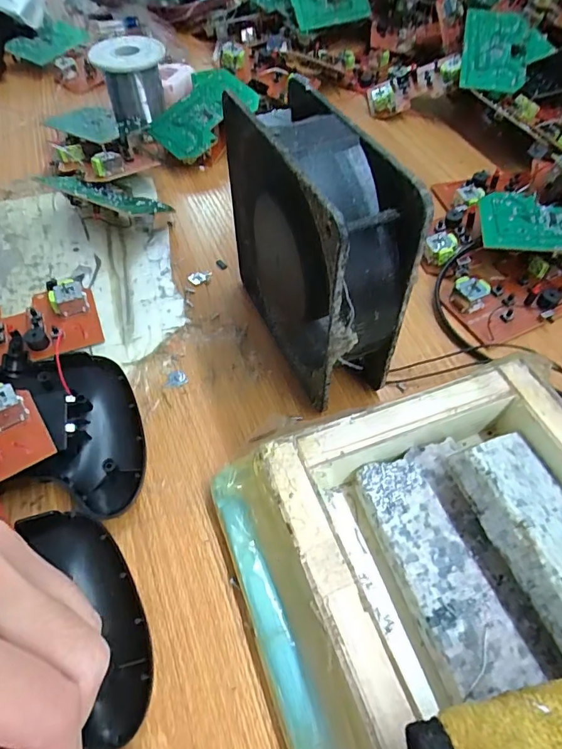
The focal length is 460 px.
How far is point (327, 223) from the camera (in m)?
0.214
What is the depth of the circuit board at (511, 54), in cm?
41.1
